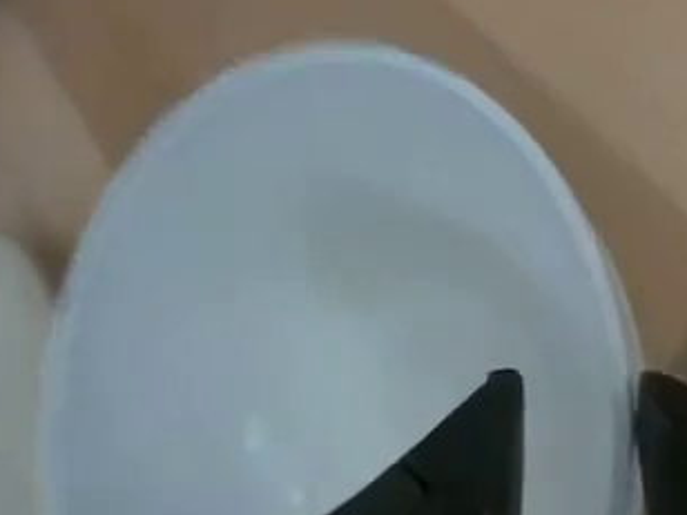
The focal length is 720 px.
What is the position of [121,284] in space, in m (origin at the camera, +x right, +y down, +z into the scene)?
(-0.049, 0.006, 0.179)

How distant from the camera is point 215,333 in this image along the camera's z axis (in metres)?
0.18

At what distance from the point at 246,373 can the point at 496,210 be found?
78 millimetres

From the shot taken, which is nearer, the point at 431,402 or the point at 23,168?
the point at 431,402

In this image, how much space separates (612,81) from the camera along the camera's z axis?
188mm

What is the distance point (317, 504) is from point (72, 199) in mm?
208

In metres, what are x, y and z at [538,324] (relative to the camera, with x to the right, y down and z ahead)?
(0.040, 0.014, 0.145)

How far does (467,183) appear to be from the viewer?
5.60 inches

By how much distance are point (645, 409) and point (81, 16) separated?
0.33 m

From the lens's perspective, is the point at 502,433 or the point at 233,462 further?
the point at 233,462

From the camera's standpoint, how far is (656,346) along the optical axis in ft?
0.55

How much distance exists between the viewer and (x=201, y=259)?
0.587ft

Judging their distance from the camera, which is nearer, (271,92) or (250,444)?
(271,92)

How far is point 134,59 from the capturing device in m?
0.33

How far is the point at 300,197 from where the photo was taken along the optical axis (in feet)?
0.55

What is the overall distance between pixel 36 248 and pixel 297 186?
21.8 centimetres

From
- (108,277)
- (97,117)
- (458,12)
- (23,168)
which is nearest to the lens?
(108,277)

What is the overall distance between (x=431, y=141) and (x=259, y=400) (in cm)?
8.0

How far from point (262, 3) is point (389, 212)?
0.15 meters

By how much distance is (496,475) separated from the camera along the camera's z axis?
0.07m

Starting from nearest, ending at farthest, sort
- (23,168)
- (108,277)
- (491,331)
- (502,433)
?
(502,433) → (491,331) → (108,277) → (23,168)

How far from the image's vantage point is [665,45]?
0.589 ft

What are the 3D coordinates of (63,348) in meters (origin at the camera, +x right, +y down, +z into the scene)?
(-0.062, 0.021, 0.179)
